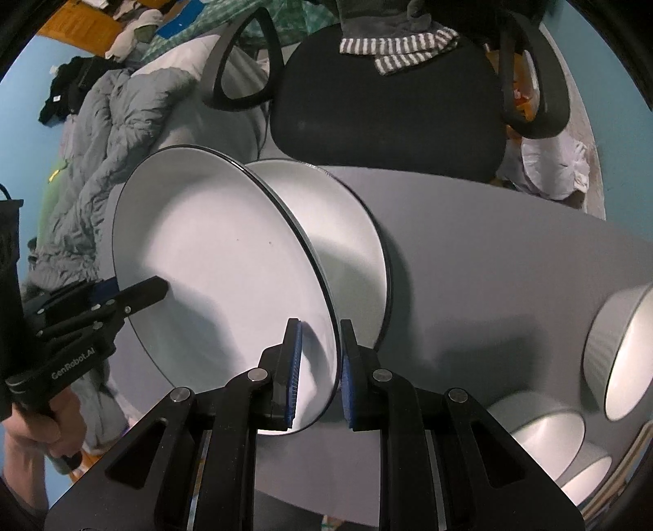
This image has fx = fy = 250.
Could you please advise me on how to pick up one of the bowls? Grip it gently by the rim.
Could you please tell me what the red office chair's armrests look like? The office chair is actually black, and its armrests are black loops.
Which one's further back, the spot at pixel <392, 419> or the big grey table at <509, 261>? big grey table at <509, 261>
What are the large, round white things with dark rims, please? Plates
Estimate how far from the lens the spot at pixel <416, 206> is. Measure in cm. A rough figure will do. Leave out the unit. 16
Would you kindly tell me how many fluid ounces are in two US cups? 16 fluid ounces
